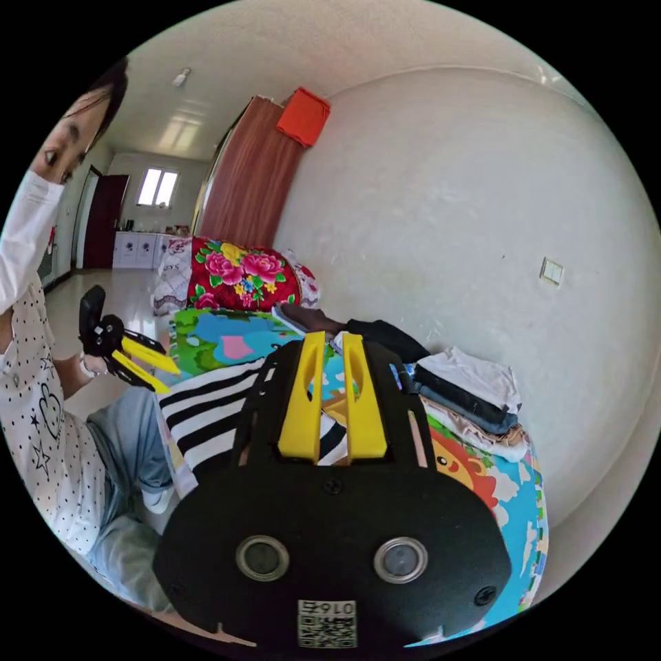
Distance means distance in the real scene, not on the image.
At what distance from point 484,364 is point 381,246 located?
1124mm

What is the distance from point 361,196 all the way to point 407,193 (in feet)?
1.491

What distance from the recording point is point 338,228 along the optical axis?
1683mm

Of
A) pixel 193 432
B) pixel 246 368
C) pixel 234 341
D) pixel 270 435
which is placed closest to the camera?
pixel 270 435

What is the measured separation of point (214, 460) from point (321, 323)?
1.023m

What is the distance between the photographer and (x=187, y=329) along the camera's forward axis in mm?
832

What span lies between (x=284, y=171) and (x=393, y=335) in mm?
2441

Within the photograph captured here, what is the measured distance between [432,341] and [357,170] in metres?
1.754

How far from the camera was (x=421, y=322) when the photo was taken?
1.266m

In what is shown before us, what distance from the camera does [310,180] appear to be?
1.906 meters

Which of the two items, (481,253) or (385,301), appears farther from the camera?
(385,301)

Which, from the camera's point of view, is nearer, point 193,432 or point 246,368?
point 193,432

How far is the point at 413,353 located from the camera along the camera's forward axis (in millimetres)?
916

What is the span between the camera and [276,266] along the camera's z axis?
156.7cm

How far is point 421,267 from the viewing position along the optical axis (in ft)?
4.048

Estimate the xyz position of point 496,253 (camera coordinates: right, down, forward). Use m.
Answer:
(1.024, -0.529, 0.882)

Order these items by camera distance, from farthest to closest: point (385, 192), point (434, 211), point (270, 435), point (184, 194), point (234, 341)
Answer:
point (184, 194), point (385, 192), point (434, 211), point (234, 341), point (270, 435)

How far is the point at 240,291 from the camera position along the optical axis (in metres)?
1.249

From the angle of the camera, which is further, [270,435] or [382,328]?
[382,328]

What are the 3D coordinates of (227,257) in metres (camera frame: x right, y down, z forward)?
(-0.836, -0.641, 1.338)

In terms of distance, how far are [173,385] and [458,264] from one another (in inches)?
62.25

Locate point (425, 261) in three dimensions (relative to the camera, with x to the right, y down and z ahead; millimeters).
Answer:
(646, -531, 1210)

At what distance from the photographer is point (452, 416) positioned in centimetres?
70.7
